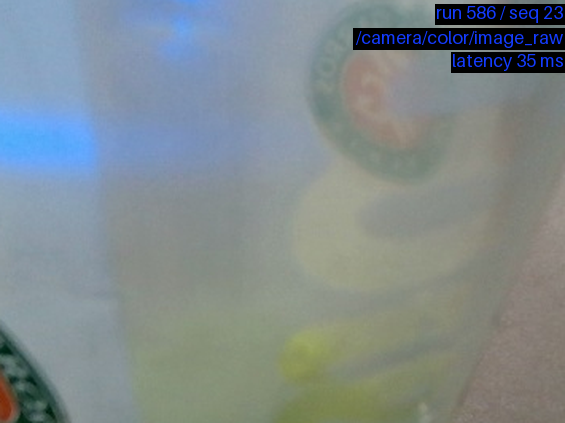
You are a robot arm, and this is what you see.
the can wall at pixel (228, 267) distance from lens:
5 centimetres
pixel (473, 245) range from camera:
9 centimetres
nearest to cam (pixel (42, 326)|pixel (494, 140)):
pixel (42, 326)
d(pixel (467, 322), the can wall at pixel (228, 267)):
6 centimetres
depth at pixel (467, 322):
10 centimetres
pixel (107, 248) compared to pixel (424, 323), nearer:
pixel (107, 248)
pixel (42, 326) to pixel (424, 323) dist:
5 centimetres
